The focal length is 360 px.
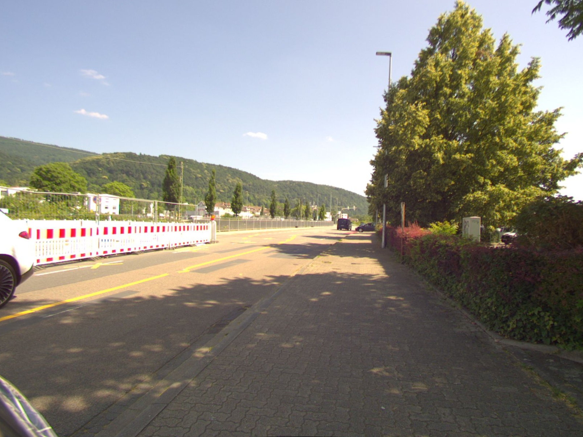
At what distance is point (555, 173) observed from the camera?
1535 centimetres

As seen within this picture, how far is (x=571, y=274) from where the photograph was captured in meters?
3.76

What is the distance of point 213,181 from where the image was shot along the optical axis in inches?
1464

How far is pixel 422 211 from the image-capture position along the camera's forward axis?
50.8ft

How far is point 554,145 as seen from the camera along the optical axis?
1508 centimetres

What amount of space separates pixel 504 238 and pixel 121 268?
32710mm

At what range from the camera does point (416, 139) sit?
1471 centimetres

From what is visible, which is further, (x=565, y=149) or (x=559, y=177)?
(x=565, y=149)

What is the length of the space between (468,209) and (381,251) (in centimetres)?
447

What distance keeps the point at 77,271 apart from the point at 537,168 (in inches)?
679

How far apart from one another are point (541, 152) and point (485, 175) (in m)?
2.37

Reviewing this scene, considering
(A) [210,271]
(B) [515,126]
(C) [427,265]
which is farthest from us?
(B) [515,126]

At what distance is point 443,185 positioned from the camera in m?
14.0

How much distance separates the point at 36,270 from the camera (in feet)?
19.8

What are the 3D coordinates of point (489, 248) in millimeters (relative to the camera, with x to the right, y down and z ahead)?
(3102, 449, 5595)

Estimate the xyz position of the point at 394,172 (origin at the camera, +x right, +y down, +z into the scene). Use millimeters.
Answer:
(4688, -2018, 16409)

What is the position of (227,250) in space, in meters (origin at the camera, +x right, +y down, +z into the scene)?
(-2.87, 1.40, 16.48)

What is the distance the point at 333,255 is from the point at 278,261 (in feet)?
10.2

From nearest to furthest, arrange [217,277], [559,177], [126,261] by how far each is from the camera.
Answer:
[217,277], [126,261], [559,177]

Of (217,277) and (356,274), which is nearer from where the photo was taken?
(217,277)

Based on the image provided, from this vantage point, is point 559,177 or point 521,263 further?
point 559,177

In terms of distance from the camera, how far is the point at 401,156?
49.2 ft

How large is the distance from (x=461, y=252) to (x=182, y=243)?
12.9m
